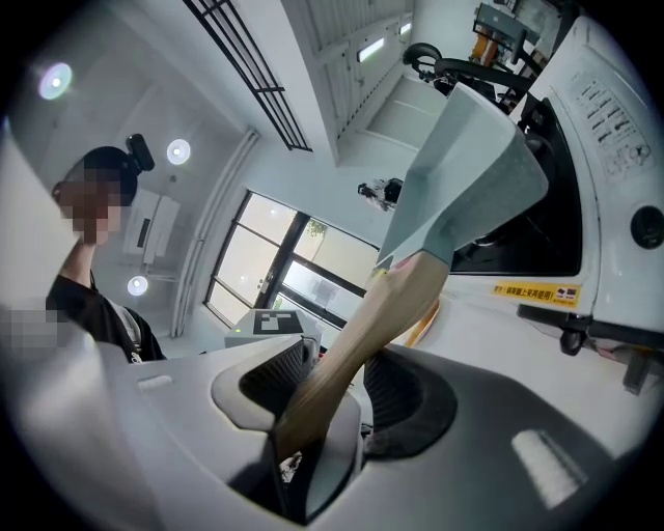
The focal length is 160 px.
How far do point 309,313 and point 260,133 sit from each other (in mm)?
4534

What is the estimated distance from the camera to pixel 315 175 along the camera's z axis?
3.09 metres

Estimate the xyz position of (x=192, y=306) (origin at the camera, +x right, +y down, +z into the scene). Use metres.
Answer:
(-4.062, 1.273, 3.491)

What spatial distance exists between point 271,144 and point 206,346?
578.3 cm

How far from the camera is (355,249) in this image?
3197mm

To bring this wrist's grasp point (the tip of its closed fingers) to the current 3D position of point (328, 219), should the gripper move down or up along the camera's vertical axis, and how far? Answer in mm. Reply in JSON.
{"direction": "up", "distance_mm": 918}

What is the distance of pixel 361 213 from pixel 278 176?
211.3 centimetres

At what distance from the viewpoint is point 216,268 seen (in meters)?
3.72

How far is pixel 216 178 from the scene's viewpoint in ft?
10.09

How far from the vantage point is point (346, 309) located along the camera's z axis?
10.366 ft

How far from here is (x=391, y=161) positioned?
2788 millimetres

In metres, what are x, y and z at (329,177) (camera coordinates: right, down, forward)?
(-0.099, -1.769, 3.042)

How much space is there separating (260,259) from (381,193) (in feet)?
9.69

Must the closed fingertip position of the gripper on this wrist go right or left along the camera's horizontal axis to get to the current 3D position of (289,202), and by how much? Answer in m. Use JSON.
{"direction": "left", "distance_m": 0.956}

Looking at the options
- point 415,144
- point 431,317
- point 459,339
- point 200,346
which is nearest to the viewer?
point 459,339

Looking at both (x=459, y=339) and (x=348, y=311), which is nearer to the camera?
(x=459, y=339)

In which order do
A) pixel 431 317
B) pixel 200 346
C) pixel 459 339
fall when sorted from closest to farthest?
pixel 459 339 → pixel 431 317 → pixel 200 346

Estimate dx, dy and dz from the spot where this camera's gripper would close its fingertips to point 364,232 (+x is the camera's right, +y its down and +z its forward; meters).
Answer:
(0.597, -0.621, 2.849)

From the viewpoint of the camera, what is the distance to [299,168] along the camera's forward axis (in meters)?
3.16

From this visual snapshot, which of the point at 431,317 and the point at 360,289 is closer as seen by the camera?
the point at 431,317

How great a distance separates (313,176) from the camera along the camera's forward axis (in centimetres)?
310.3

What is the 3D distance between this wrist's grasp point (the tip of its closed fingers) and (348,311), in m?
3.21

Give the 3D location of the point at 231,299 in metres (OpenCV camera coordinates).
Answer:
(-2.672, 0.970, 3.611)

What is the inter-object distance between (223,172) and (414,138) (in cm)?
447.4

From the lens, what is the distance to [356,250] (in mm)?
3193

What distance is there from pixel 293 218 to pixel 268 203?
0.82 m

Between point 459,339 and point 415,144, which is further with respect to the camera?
point 415,144
